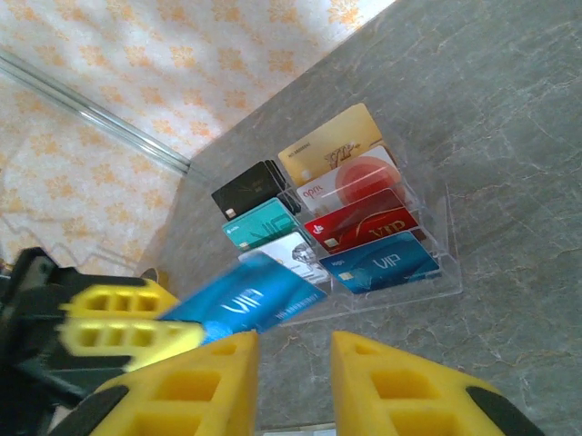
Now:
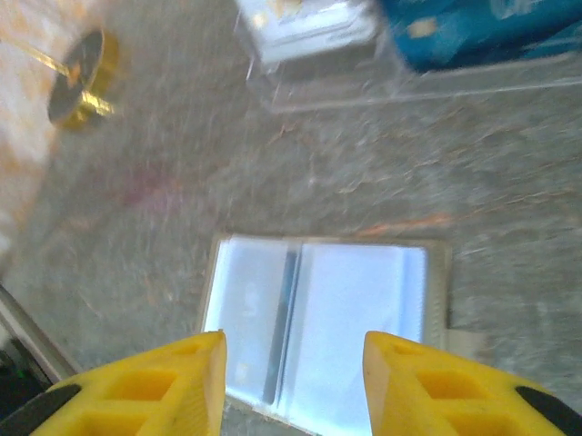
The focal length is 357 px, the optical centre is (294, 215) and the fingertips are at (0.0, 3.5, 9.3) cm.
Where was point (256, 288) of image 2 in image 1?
out of view
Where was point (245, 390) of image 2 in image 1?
out of view
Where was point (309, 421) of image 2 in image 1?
out of view
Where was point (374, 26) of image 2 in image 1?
[325, 273]
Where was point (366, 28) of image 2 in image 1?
[322, 275]
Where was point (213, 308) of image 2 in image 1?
out of view
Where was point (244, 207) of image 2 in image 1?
[271, 405]
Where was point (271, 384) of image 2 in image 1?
out of view
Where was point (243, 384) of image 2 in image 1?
out of view
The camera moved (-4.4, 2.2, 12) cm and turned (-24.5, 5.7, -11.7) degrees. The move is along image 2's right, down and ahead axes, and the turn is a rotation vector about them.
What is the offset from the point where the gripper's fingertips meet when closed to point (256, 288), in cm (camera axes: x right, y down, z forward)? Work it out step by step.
Same point in image 1: out of view, so can't triangulate
Depth: about 22.5 cm
Right of the camera = (x - centre x) * depth / focal length = (256 - 294) * 22.5 / 357 = -2.4 cm
Down from the camera = (y - centre y) * depth / focal length = (288 - 215) * 22.5 / 357 = 4.6 cm
From the fingertips = (right, down, depth) - fingertips = (-2.4, 4.6, 22.5) - (0.0, 3.5, 9.3) = (-2.4, 1.1, 13.2) cm
Is that point where the fingertips would close? no
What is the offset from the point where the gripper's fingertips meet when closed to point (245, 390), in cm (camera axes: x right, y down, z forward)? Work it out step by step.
Same point in image 1: out of view, so can't triangulate
Depth: about 20.9 cm
Right of the camera: about -2.9 cm
Down from the camera: about 10.4 cm
From the fingertips = (right, down, depth) - fingertips = (-2.9, 10.4, 20.9) - (0.0, 3.5, 9.3) = (-2.9, 6.9, 11.6) cm
Is that point where the fingertips would close? no
